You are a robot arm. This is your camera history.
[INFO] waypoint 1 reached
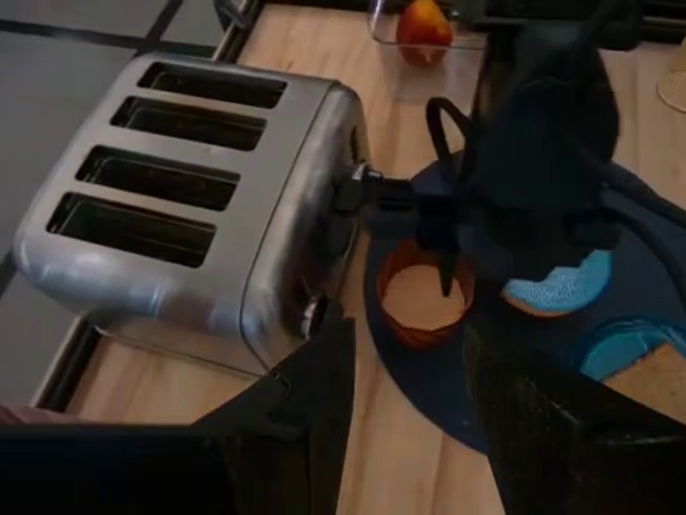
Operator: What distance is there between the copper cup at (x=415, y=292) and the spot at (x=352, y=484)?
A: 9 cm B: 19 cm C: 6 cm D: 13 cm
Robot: B
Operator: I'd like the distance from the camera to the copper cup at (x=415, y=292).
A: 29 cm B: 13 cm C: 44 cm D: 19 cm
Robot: C
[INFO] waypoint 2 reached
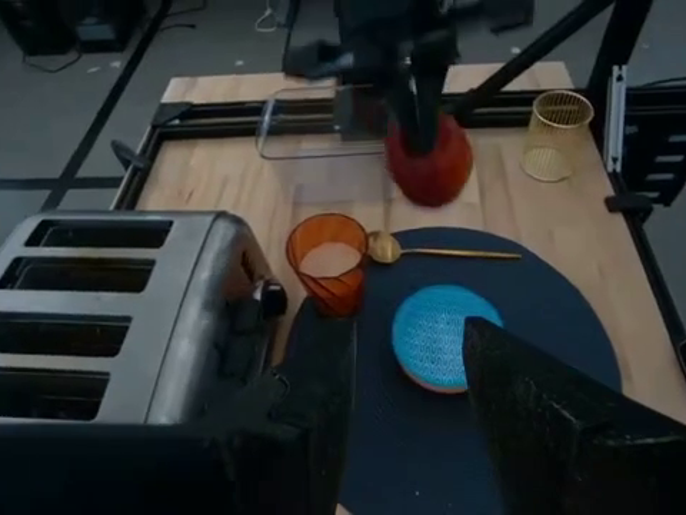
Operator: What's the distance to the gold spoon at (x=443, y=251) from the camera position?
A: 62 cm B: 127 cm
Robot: A
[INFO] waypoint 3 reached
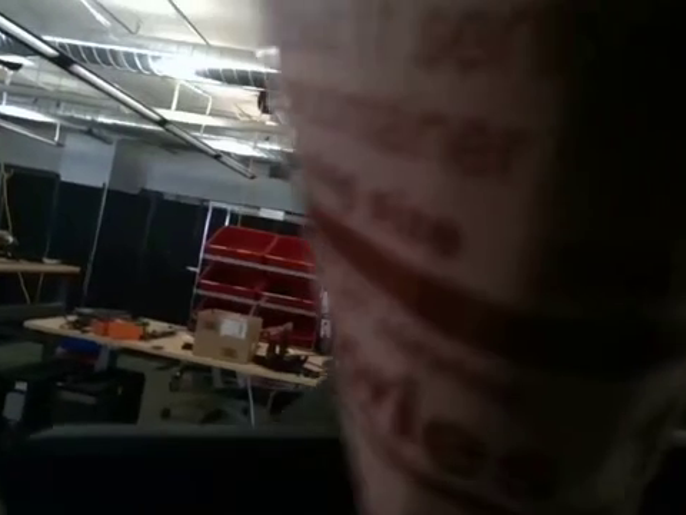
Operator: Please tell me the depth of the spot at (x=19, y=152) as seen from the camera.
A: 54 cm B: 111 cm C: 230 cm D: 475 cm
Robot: D
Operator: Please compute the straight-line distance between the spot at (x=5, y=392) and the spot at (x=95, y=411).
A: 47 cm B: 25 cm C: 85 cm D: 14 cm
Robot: A
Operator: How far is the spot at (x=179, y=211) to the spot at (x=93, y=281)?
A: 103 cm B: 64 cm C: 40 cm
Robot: A
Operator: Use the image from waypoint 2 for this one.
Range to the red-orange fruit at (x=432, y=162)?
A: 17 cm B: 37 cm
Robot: B
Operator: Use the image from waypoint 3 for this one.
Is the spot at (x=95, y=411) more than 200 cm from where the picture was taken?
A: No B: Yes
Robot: B
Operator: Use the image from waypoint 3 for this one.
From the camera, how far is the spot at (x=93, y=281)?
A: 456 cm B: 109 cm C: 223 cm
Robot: A
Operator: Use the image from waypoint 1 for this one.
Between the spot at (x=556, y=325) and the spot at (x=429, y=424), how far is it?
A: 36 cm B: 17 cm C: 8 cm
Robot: B
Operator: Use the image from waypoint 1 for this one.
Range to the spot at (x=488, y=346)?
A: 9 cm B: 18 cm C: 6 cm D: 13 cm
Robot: A
